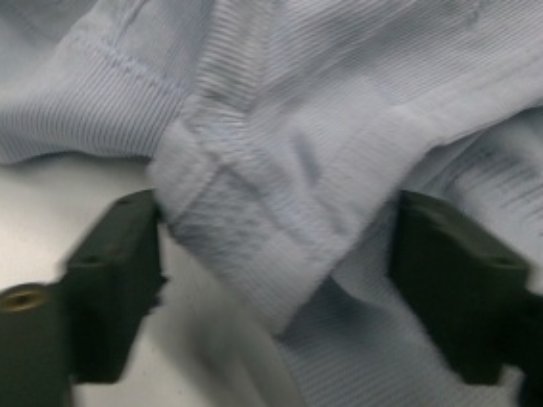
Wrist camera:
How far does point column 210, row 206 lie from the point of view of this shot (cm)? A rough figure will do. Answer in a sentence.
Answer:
The depth is 10 cm.
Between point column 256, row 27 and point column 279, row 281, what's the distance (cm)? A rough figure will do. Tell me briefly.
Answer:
approx 6 cm
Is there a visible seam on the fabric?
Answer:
Yes, stitched seams are visible on the fabric.
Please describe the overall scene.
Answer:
A crumpled light blue-grey item of finely striped or ribbed cloth lies on a pale surface and fills most of the view. Two dark gripper fingers extend into the lower part of the image from the left and right, with a folded section of the cloth between them. The image is somewhat blurry.
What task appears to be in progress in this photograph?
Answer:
The gripper appears to be manipulating a piece of fabric, possibly in order to pick it up or arrange it.
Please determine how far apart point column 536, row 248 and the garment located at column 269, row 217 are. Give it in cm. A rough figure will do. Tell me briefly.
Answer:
9 cm or so.
